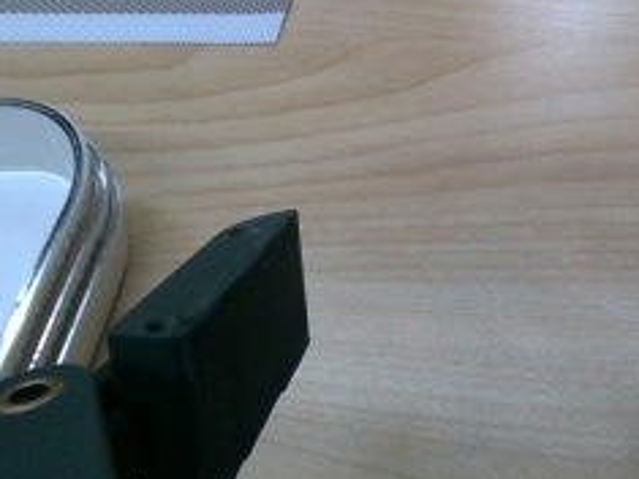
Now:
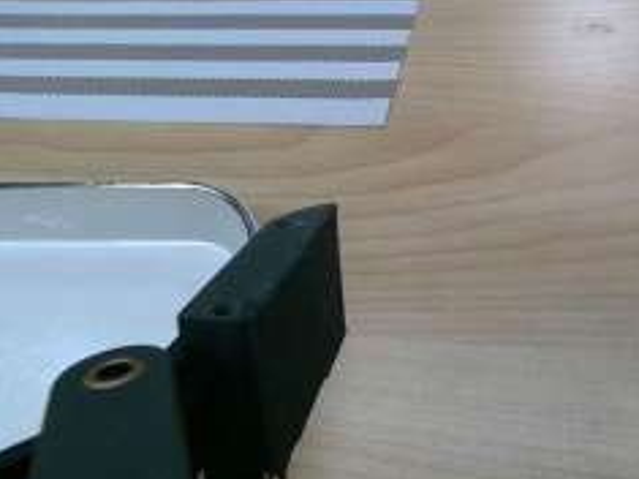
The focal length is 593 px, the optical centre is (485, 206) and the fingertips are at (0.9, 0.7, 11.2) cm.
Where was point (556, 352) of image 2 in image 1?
[449, 288]
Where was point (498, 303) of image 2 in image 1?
[389, 235]
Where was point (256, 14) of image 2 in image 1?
out of view
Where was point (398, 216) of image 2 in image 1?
[283, 142]
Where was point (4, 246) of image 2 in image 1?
out of view
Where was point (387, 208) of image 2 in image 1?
[271, 133]
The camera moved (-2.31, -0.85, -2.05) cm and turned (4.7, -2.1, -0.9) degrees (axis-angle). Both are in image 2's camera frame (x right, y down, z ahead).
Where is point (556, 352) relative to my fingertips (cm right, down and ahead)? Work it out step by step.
Match in image 1: (449, 288)
Lens distortion: small
Without the rotation = (449, 288) rotated by (-4.7, 2.1, 0.9) degrees = (469, 338)
Disparity in x = 469 - 556 = -87 px
Pixels from centre = 469 - 485 = -16 px
Depth = (focal length * move right - pixels from centre * move ahead) / disparity = (593 * (-2.31) - (-16) * (-2.05)) / (-87) = (-1369.83 - 32.8) / (-87) = -1402.63 / (-87) = 16.1 cm
Right of the camera = (x - centre x) * depth / focal length = (556 - 485) * 16.1 / 593 = 1.9 cm
Down from the camera = (y - centre y) * depth / focal length = (352 - 206) * 16.1 / 593 = 4.0 cm
From the fingertips = (right, down, depth) - fingertips = (1.9, 4.0, 16.1) - (0.9, 0.7, 11.2) = (1.0, 3.3, 4.9) cm
Is that point where the fingertips would close? no
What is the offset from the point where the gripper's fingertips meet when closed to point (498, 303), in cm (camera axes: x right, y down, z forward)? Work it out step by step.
Match in image 1: (389, 235)
Lens distortion: small
Without the rotation = (389, 235) rotated by (-4.7, 2.1, 0.9) degrees = (410, 282)
Disparity in x = 410 - 498 = -88 px
Pixels from centre = 410 - 485 = -75 px
Depth = (focal length * move right - pixels from centre * move ahead) / disparity = (593 * (-2.31) - (-75) * (-2.05)) / (-88) = (-1369.83 - 153.75) / (-88) = -1523.58 / (-88) = 17.3 cm
Right of the camera = (x - centre x) * depth / focal length = (498 - 485) * 17.3 / 593 = 0.4 cm
Down from the camera = (y - centre y) * depth / focal length = (303 - 206) * 17.3 / 593 = 2.8 cm
From the fingertips = (right, down, depth) - fingertips = (0.4, 2.8, 17.3) - (0.9, 0.7, 11.2) = (-0.5, 2.1, 6.1) cm
Is that point where the fingertips would close? no
